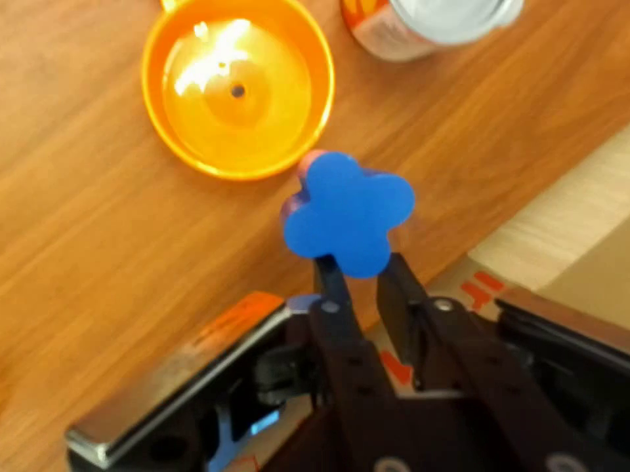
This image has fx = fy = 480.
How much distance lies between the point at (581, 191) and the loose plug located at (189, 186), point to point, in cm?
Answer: not in view
Report the depth value at the point at (538, 125). Answer in cm.
Answer: 30
Locate the orange pan and estimate the distance from the camera (cm).
Answer: (239, 92), 25 cm
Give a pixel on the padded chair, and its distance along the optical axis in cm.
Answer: not in this picture
How far would I have to move to get from the point at (283, 155) to the point at (20, 201) in a straight line, in cm?
Answer: 14
